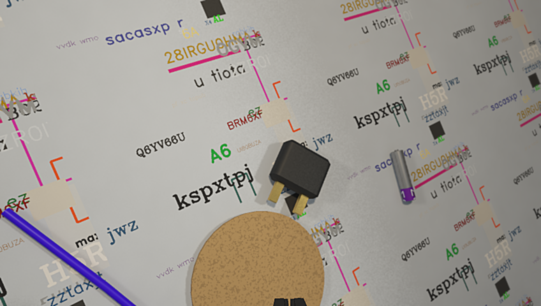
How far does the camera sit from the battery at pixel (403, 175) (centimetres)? 30.4 centimetres from the camera.
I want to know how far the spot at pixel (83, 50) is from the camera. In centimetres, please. The camera is 23.6 centimetres from the spot at pixel (83, 50).
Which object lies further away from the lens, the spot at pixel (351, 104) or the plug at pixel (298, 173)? My answer is the spot at pixel (351, 104).
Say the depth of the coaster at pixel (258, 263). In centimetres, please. 25.4 centimetres.
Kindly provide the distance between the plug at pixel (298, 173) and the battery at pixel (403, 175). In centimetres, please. Straight line: 10.3 centimetres.
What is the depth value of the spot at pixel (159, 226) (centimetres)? The camera is 23.8 centimetres from the spot at pixel (159, 226).
